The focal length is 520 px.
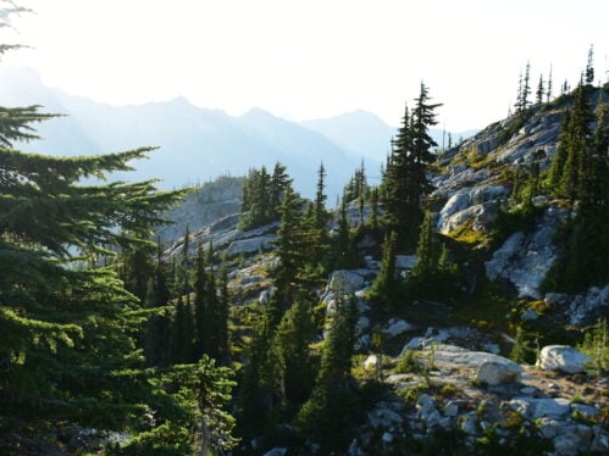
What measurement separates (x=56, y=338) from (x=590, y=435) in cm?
3135

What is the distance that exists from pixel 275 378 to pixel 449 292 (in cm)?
2390

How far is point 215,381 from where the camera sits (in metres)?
14.3

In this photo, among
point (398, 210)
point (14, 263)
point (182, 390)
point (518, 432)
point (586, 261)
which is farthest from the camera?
point (398, 210)

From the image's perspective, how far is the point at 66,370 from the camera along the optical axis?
8704mm

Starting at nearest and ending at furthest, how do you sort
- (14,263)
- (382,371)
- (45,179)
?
(14,263), (45,179), (382,371)

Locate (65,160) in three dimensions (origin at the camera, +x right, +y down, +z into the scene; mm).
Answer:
(-4631, -1320, 9884)

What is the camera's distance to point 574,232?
5355 centimetres

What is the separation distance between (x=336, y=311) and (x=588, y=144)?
39.0 meters

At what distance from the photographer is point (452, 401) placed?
35003 millimetres

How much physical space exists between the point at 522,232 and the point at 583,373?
2672 centimetres

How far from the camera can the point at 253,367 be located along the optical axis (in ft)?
148

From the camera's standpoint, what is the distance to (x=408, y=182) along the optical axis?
2621 inches

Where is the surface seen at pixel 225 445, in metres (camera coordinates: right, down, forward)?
(-2.42, 6.60, 16.03)

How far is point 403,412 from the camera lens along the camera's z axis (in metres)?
35.9

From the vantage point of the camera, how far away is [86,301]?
10.1 metres

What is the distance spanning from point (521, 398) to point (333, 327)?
1342 cm

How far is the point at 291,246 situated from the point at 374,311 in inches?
442

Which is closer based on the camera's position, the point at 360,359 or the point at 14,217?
the point at 14,217

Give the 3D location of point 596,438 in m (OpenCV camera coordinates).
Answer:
(16.60, 11.93, 30.33)

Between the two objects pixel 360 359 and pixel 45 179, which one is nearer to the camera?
pixel 45 179

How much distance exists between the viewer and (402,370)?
134 ft

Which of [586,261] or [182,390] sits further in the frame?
[586,261]
